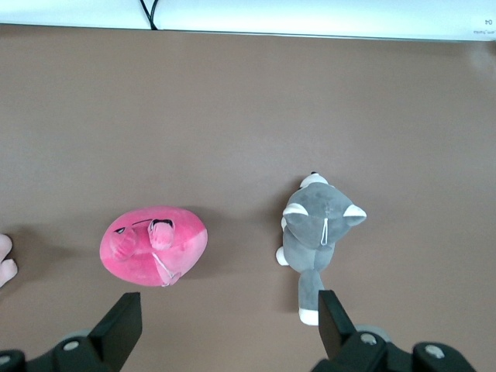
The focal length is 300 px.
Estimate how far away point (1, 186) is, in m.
0.61
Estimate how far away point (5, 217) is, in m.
0.62
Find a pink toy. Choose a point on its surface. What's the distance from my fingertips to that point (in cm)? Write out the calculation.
Where the fingertips would meet: pixel (230, 296), depth ≈ 16.4 cm
Pink toy: pixel (152, 244), depth ≈ 45.3 cm
Ahead = object depth - fingertip depth = 45.3 - 16.4 = 28.9 cm
Right of the fingertips ≈ -13.7 cm
Down from the fingertips ≈ 2.7 cm
Total distance = √(ahead² + right² + down²) = √(28.9² + (-13.7)² + 2.7²) = 32.1 cm
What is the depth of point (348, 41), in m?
0.64
